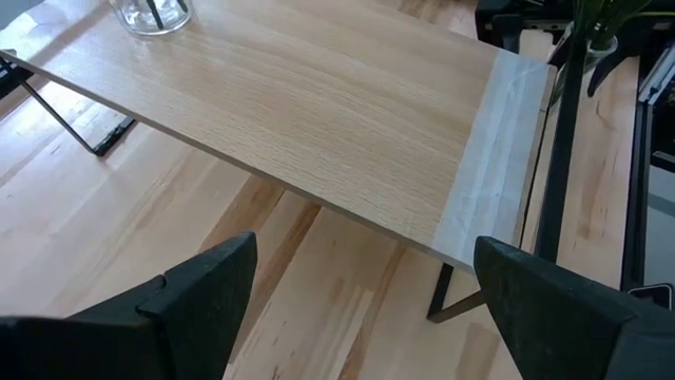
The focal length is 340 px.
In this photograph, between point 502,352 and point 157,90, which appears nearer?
point 157,90

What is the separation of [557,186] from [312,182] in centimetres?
14.0

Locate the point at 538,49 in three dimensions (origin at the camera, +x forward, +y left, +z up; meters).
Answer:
(0.508, -0.298, 0.216)

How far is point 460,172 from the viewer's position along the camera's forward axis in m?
0.227

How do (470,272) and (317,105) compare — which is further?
(317,105)

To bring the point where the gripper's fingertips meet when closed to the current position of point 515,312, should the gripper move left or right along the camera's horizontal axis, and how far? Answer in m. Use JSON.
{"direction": "right", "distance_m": 0.035}

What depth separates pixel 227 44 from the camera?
264mm

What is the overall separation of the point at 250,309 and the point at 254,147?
0.541 ft

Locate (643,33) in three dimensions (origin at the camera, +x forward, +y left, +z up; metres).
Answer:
(0.338, -0.304, 0.160)

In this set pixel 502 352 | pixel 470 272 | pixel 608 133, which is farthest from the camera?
pixel 608 133

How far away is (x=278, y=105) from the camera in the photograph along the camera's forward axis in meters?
0.242

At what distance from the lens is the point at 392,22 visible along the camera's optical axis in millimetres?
290

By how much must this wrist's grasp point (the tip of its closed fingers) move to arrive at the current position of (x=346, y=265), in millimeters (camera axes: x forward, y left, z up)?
(229, 3, -52)

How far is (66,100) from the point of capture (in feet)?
1.327

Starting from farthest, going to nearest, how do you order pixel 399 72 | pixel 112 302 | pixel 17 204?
pixel 17 204
pixel 399 72
pixel 112 302

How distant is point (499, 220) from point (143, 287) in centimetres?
20.0

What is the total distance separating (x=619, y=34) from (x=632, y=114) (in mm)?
181

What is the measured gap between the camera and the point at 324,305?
1.049 ft

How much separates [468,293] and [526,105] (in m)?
0.182

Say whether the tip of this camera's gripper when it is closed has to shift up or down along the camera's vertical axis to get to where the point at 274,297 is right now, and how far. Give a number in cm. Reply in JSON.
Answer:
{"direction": "down", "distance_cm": 7.8}

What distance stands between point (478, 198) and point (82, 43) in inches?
12.19

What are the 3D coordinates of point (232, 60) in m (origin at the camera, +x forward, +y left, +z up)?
(0.257, 0.081, 0.100)

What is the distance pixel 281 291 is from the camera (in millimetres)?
323

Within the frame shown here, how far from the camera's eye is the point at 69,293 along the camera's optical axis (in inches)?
12.21

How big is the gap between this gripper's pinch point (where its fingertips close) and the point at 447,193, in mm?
126

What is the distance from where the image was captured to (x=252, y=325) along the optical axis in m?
0.308
